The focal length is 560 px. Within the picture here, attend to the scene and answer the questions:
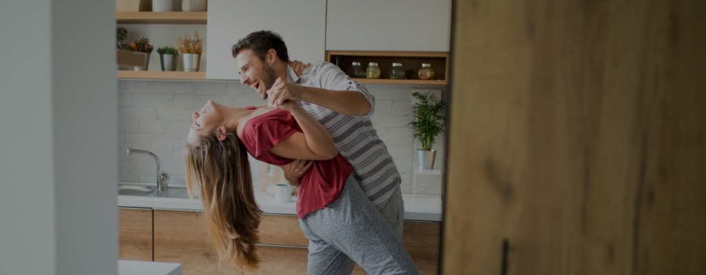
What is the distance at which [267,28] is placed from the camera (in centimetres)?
295

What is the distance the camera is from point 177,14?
3.14 metres

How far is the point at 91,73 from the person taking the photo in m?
0.87

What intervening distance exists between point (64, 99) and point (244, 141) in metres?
1.18

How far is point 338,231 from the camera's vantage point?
1.90m

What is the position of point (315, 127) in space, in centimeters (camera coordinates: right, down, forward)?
(-12, -3, 183)

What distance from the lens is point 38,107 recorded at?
0.81 metres

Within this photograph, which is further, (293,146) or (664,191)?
(293,146)

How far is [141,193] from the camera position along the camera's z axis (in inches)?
138

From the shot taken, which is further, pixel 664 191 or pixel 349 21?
pixel 349 21

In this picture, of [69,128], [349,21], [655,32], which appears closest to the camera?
[655,32]

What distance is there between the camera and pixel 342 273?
2219mm

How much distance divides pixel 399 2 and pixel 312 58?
532mm

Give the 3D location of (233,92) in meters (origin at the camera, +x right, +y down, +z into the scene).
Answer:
(-0.75, -0.28, 3.52)

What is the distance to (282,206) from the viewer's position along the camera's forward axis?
114 inches

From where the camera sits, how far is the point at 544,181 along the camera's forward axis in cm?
64

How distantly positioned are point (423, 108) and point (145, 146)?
1829 mm

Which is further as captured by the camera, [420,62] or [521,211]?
[420,62]

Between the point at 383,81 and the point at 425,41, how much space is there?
0.32m

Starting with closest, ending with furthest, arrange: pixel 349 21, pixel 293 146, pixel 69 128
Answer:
pixel 69 128
pixel 293 146
pixel 349 21

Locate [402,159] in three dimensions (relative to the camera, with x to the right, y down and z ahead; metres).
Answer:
(0.31, 0.14, 3.46)

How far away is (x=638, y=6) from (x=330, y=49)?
238 centimetres

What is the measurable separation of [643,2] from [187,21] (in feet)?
9.62
